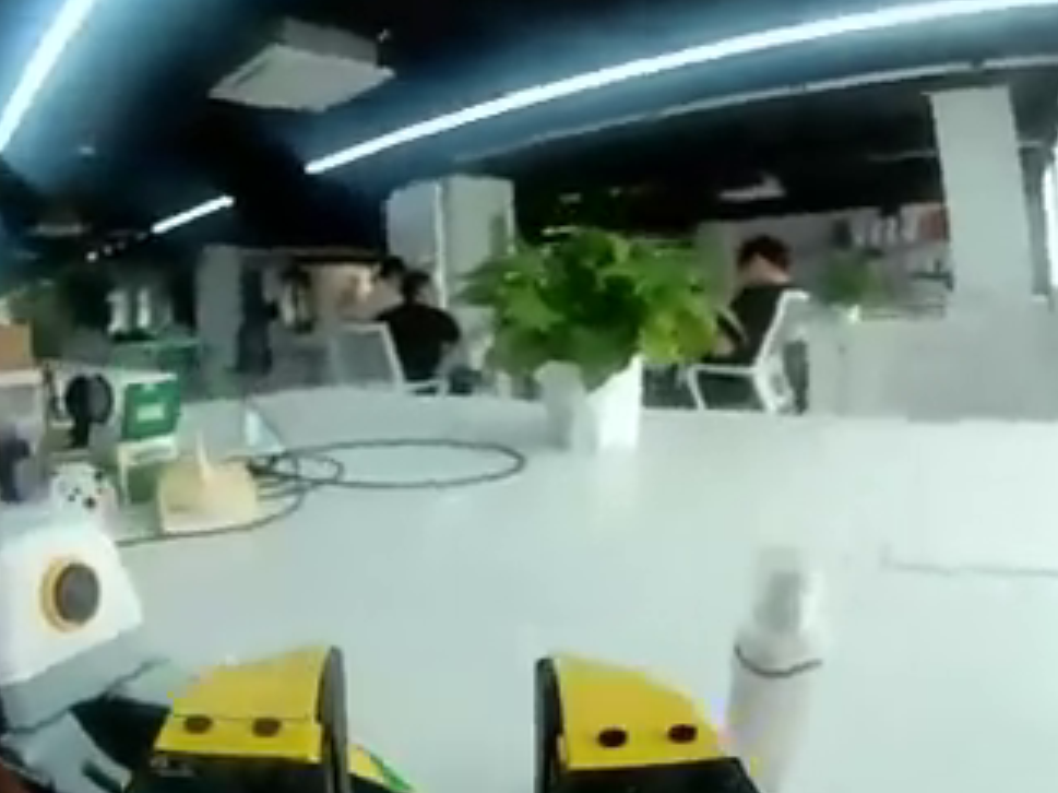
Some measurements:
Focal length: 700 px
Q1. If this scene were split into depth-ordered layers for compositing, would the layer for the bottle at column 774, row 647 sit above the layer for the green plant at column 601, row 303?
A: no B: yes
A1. B

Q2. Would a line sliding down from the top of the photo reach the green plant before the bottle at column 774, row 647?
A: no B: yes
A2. B

